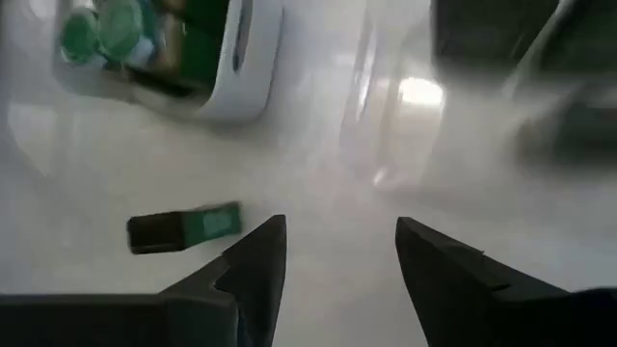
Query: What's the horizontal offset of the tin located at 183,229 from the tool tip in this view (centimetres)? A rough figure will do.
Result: left 11cm
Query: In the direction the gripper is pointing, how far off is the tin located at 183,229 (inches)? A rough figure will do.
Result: approximately 5in
